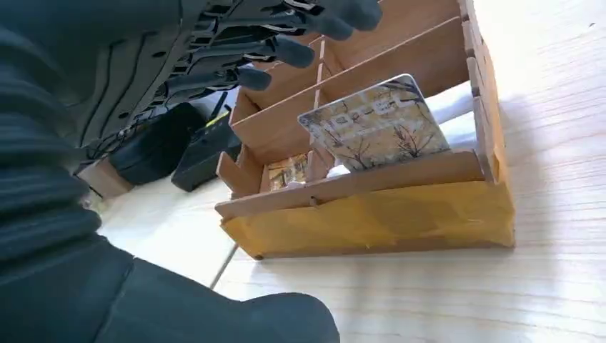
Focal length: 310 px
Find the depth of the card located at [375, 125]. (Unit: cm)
Around 13.0 cm
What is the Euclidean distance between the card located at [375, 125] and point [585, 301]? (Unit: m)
Around 0.108 m
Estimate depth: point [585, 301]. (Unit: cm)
Around 12.2 cm
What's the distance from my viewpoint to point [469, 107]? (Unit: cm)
Around 15.2 cm
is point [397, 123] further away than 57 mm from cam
Yep
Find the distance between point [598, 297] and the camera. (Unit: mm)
Around 121 mm
